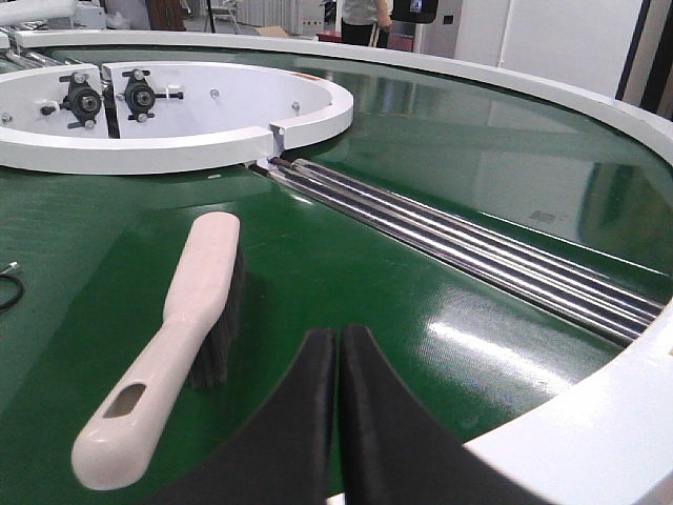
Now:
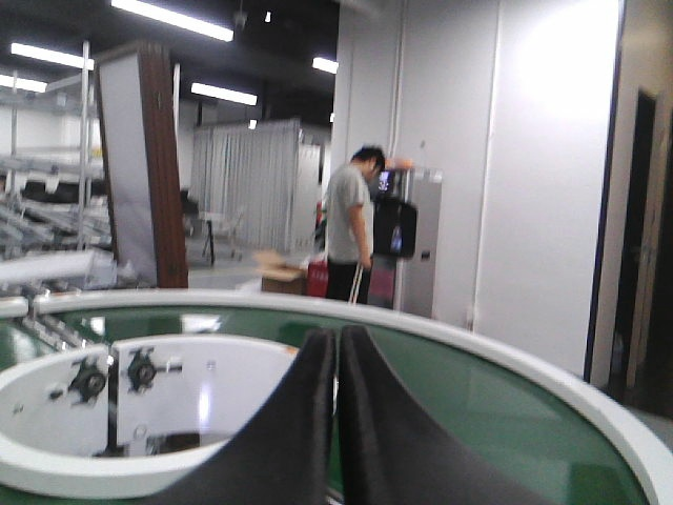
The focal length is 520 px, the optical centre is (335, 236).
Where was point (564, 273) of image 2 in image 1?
[600, 32]
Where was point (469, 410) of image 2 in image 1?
[491, 126]
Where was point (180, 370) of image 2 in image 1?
[181, 99]
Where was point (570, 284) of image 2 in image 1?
[605, 46]
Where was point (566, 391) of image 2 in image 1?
[598, 110]
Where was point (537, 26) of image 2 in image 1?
out of view
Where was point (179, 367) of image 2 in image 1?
[180, 95]
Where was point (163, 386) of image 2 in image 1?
[166, 116]
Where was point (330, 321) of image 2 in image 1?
[345, 63]
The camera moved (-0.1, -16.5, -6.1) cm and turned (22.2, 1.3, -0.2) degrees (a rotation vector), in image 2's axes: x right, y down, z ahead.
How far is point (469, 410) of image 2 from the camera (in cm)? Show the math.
In image 1: (491, 126)
Lens distortion: small
With the camera's turn undone = (491, 126) rotated by (-22.2, -1.3, 0.2) degrees = (477, 331)
Disparity in y = 331 - 410 = -79 px
Pixels from centre = 331 - 236 = 95 px
Depth = (focal length * move down - pixels from centre * move ahead) / disparity = (520 * (-16.5) - 95 * (-6.1)) / (-79) = (-8580 - (-579.5)) / (-79) = -8000.5 / (-79) = 101.3 cm
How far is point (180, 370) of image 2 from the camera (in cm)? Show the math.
In image 1: (181, 99)
Lens distortion: small
With the camera's turn undone = (181, 99) rotated by (-22.2, -1.3, 0.2) degrees = (172, 303)
Disparity in y = 303 - 370 = -67 px
Pixels from centre = 303 - 236 = 67 px
Depth = (focal length * move down - pixels from centre * move ahead) / disparity = (520 * (-16.5) - 67 * (-6.1)) / (-67) = (-8580 - (-408.7)) / (-67) = -8171.3 / (-67) = 122.0 cm
